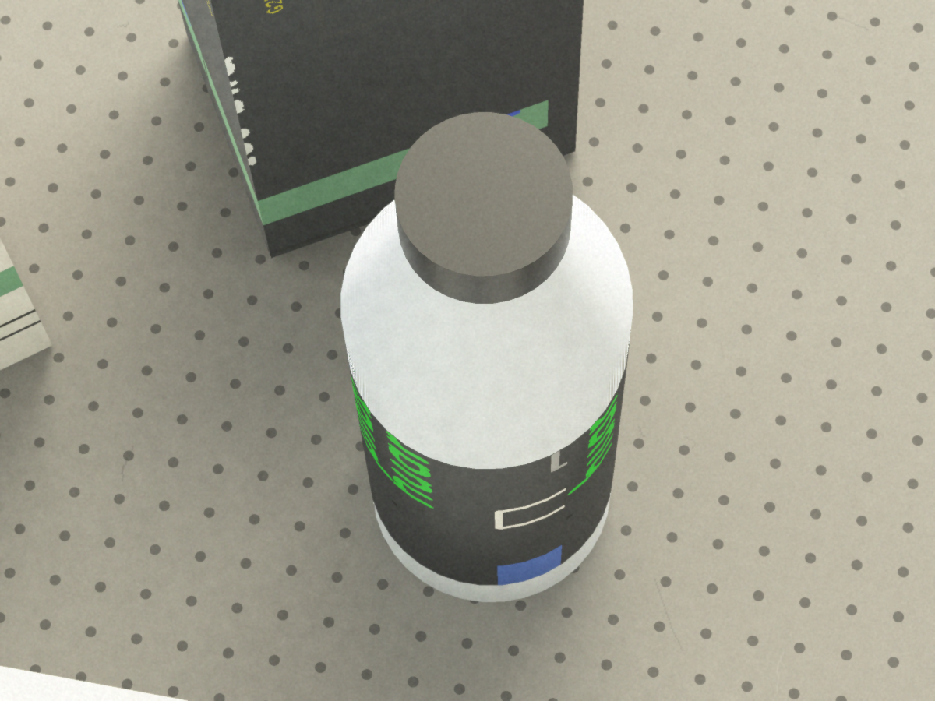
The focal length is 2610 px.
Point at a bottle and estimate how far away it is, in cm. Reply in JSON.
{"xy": [488, 361], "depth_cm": 46.2}
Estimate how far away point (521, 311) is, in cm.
45.5
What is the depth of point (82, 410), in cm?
60.6
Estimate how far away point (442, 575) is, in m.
0.575
